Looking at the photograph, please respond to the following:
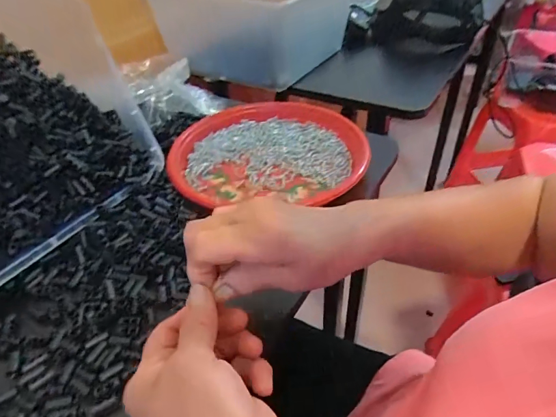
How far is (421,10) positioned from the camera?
96.3cm

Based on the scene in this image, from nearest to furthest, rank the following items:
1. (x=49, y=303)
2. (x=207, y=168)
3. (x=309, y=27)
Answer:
(x=49, y=303) < (x=207, y=168) < (x=309, y=27)

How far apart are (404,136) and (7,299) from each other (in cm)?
126.4

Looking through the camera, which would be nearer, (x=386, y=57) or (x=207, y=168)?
(x=207, y=168)

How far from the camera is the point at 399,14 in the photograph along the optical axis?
899 millimetres

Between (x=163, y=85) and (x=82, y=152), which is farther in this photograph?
(x=163, y=85)

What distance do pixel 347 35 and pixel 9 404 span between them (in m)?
0.803

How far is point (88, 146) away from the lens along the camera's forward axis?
1.373 feet

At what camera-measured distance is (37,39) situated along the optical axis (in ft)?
1.398

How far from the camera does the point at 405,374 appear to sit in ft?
1.425

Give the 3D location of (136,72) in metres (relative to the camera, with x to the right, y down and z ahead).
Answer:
(-0.212, -0.205, 0.588)

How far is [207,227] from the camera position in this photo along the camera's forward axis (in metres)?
0.265

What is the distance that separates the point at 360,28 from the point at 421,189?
89.0cm

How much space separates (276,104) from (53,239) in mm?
336

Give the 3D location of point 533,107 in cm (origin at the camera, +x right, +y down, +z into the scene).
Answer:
(77.5, -30.6, 118.9)

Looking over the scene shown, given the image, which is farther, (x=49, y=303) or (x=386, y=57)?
(x=386, y=57)

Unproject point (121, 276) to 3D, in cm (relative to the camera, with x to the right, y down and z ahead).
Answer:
(-14.3, 6.2, 35.7)

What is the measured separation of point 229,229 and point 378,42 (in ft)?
2.710

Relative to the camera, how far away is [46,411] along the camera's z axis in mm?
269

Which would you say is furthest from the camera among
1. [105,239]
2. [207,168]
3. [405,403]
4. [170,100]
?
[170,100]

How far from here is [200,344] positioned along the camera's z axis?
230mm

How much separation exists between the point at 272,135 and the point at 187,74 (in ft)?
0.521

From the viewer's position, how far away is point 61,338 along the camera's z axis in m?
0.310
